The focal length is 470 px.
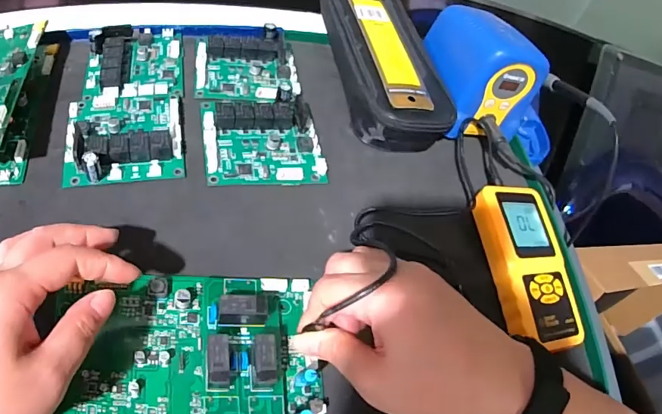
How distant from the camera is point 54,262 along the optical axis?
7.44 inches

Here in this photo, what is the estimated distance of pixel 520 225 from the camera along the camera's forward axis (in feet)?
1.21

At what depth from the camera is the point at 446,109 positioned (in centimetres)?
40.3

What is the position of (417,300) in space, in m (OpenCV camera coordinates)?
(0.041, 0.044, 0.215)

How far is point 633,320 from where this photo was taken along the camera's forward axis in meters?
0.98

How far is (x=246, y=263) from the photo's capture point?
31.1cm

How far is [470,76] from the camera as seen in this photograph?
1.318ft

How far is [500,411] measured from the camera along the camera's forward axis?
0.20 meters

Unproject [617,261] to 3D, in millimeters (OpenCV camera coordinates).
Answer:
(381, 56, 528)

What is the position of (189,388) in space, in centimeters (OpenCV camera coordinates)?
(-8.4, 10.7, 25.3)

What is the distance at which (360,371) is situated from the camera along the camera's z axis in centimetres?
22.9

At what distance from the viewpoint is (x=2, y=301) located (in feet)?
0.53
